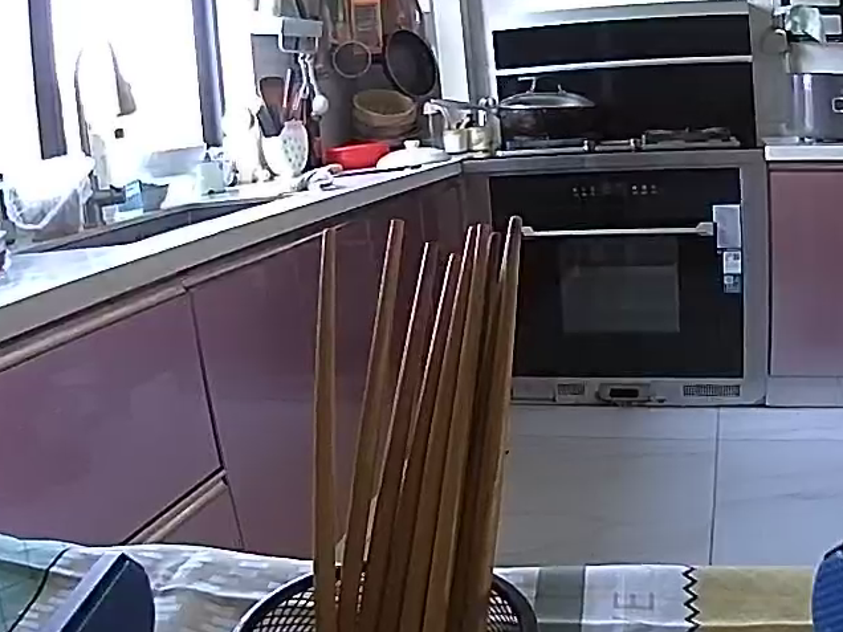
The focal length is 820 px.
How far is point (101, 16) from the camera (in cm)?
186.8
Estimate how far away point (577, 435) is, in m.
2.35
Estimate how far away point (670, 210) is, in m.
2.30
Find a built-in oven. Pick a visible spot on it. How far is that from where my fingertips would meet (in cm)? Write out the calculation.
Where the fingertips would meet: at (484, 557), depth ≈ 12.9 cm
Built-in oven: at (646, 249), depth ≈ 235.8 cm
Forward = object depth - fingertip depth = 235.8 - 12.9 = 222.9 cm
Right of the fingertips ≈ 49.4 cm
Down from the fingertips ≈ -28.1 cm
Distance = √(forward² + right² + down²) = √(222.9² + 49.4² + (-28.1)²) = 230.0 cm
